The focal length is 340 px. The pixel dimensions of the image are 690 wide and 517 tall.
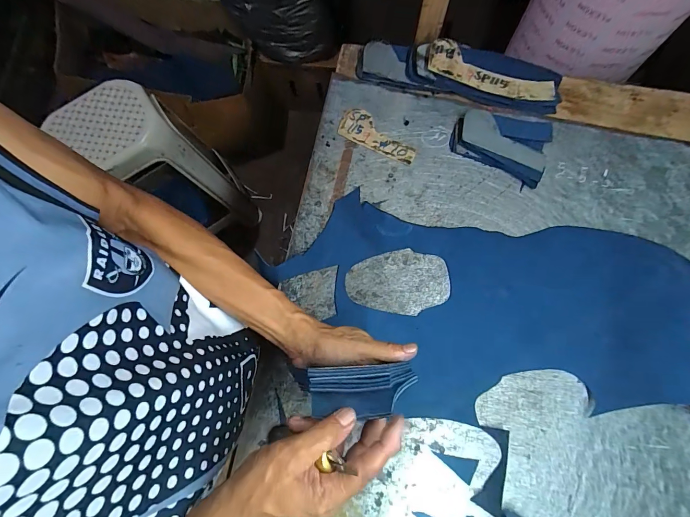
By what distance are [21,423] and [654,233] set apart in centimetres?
72.0

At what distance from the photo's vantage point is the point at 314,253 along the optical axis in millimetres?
497

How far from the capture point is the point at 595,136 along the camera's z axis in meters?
0.553

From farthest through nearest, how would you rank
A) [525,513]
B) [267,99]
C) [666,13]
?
[267,99]
[666,13]
[525,513]

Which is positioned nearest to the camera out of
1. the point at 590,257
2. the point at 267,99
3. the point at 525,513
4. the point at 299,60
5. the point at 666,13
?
the point at 525,513

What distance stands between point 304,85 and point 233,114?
38.1 centimetres

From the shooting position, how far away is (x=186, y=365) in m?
0.284

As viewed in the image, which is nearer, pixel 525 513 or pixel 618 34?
pixel 525 513

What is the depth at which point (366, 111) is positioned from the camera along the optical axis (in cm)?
55.7

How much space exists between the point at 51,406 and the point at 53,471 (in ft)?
0.106

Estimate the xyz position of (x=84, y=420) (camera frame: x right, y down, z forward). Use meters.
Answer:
(-0.146, 0.091, 0.193)

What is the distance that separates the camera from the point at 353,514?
415 millimetres

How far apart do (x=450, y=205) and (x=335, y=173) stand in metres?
0.181

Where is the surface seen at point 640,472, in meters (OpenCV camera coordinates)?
(0.371, 0.269, 0.432)

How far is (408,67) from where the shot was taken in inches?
21.90

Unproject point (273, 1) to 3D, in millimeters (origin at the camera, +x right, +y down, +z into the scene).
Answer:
(-232, -832, 1112)

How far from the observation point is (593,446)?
0.438m

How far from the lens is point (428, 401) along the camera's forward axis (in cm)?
44.4

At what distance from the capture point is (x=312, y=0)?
1168 millimetres

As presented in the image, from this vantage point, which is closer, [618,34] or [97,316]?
[97,316]

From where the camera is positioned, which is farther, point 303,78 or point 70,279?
point 303,78

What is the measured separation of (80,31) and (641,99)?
1736mm

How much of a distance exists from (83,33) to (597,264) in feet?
5.814
